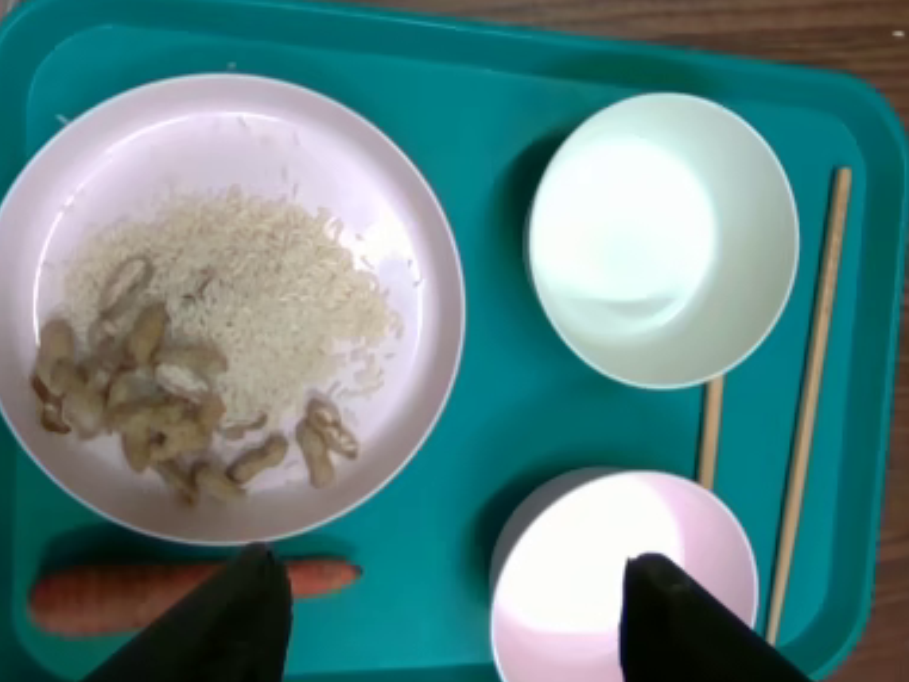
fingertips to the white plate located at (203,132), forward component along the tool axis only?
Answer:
Approximately 24.1 centimetres
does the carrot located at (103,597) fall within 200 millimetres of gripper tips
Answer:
Nope
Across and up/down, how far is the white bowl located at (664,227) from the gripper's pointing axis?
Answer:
9.6 centimetres to the right, 5.2 centimetres down
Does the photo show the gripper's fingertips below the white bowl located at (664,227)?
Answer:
Yep
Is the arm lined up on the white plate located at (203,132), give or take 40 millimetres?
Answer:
Nope
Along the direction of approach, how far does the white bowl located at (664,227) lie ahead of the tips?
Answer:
Approximately 26.9 centimetres
